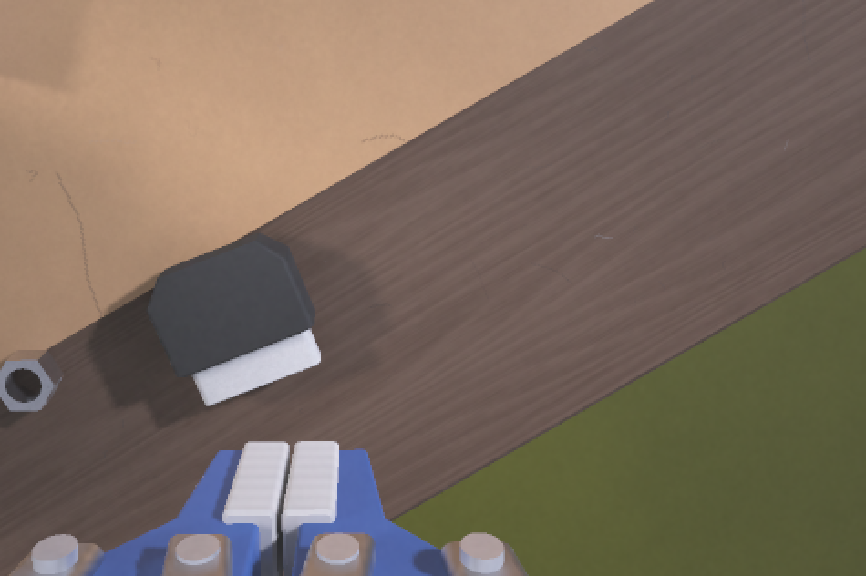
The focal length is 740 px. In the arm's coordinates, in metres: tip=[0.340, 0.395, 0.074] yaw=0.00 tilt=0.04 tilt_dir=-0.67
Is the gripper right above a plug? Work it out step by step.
Plug: at (236, 318)
Spot straight below the gripper: (310, 322)
Error right in the picture ≈ -0.017 m
Error up in the picture ≈ 0.002 m
Picture right, in the arm's axes = (cos(yaw), sin(yaw)) = (cos(0.00), sin(0.00)) = (1.000, 0.000)
Picture up, in the arm's axes = (-sin(yaw), cos(yaw)) = (0.000, 1.000)
Move = error right × picture right + error up × picture up = -0.017 × (1.000, 0.000) + 0.002 × (0.000, 1.000) = (-0.017, 0.002) m
New position = tip + move = (0.340, 0.395) + (-0.017, 0.002) = (0.323, 0.397) m
Distance to move = √((-0.017)² + 0.002²) = 0.017 m
Lined up (within 0.02 m)? 0.017 < 0.02, so yes
